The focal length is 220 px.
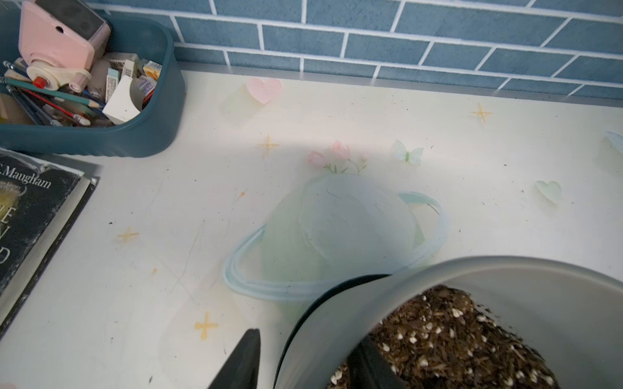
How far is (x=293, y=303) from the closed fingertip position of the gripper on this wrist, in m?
0.149

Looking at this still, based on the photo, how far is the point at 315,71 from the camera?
368 millimetres

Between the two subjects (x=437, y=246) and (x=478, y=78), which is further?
(x=478, y=78)

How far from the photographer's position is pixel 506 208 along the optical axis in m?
0.287

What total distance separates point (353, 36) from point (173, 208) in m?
0.335

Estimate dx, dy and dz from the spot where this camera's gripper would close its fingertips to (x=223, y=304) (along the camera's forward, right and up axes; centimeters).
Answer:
(13.9, -8.7, -4.6)

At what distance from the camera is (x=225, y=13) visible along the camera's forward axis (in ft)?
0.984

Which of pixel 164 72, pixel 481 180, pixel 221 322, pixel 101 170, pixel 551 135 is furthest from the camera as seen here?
pixel 551 135

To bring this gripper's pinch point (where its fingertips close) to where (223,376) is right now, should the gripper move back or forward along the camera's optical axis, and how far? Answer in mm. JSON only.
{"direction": "back", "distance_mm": 30}

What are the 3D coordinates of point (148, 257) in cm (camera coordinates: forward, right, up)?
(24.7, -17.6, -5.2)

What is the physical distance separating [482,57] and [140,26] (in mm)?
484

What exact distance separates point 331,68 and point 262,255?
12.03 inches

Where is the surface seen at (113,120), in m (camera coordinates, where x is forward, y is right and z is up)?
(0.246, -0.215, 0.093)

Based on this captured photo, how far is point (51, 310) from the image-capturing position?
226mm

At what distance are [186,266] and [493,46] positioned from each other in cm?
50.2

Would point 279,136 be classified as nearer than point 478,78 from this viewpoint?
Yes

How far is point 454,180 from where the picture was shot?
0.298 metres

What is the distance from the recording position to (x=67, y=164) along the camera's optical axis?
0.912ft

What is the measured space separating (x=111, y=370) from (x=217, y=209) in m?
0.177

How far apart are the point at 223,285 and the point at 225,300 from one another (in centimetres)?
1.5

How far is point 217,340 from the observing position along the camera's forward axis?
0.223 metres

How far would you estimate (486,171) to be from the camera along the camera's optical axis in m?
0.305

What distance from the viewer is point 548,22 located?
289 millimetres

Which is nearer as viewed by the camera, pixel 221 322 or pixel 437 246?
pixel 221 322

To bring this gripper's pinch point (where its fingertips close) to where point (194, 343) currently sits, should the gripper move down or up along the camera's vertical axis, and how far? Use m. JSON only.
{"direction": "down", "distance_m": 0.078}

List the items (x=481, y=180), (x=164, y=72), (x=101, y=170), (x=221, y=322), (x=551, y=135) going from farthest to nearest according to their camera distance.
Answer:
(x=551, y=135)
(x=481, y=180)
(x=101, y=170)
(x=164, y=72)
(x=221, y=322)

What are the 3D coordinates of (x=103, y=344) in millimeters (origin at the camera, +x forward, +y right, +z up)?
(218, -203, -128)
